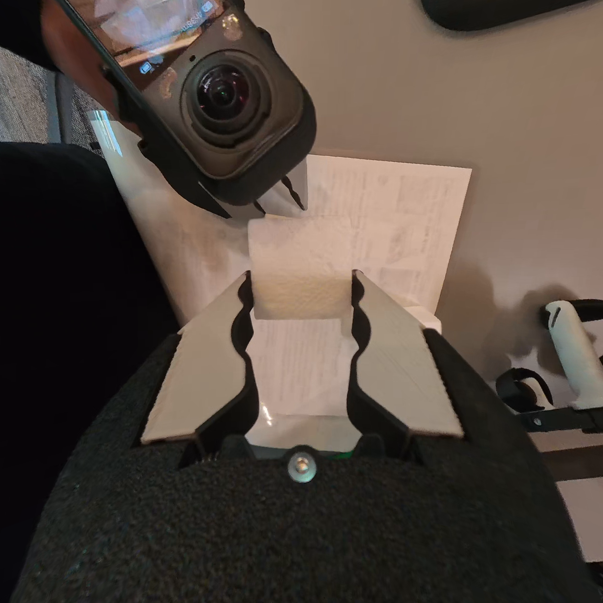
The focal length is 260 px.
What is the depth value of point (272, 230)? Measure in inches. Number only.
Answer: 5.0
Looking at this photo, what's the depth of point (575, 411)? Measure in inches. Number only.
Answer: 8.0
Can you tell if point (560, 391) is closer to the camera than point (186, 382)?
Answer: no
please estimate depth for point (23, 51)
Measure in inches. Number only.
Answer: 5.3
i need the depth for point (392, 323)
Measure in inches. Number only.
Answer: 3.8
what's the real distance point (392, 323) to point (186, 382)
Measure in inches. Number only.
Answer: 2.8
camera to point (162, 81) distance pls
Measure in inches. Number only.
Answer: 3.1
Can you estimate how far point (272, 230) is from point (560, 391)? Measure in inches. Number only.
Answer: 14.4
